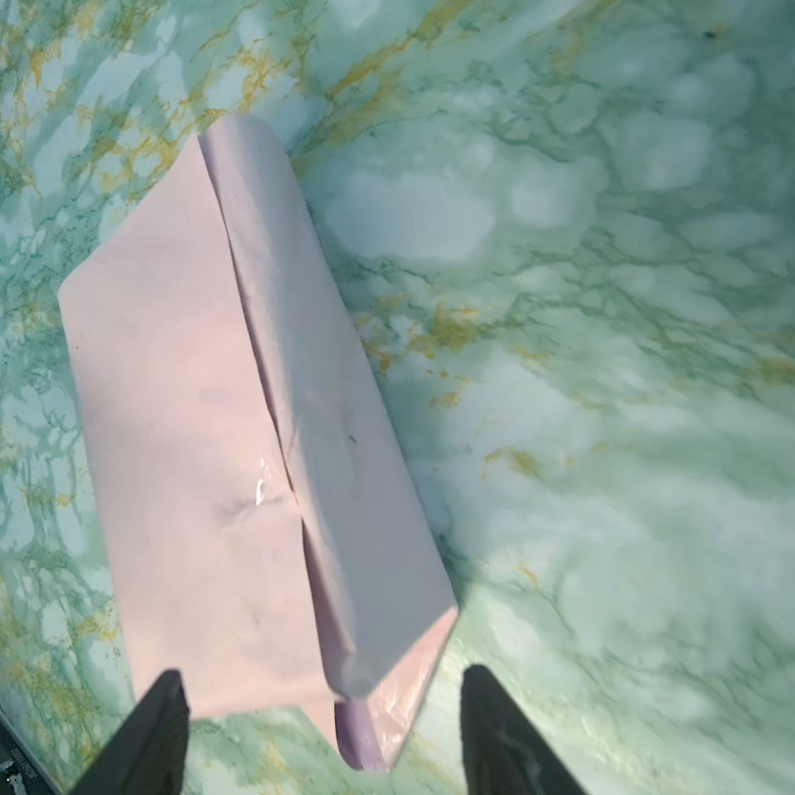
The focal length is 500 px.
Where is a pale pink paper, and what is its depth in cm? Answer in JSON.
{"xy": [263, 522], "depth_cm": 17.5}
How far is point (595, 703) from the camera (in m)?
0.188
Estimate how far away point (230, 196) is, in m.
0.184
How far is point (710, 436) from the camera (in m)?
0.165
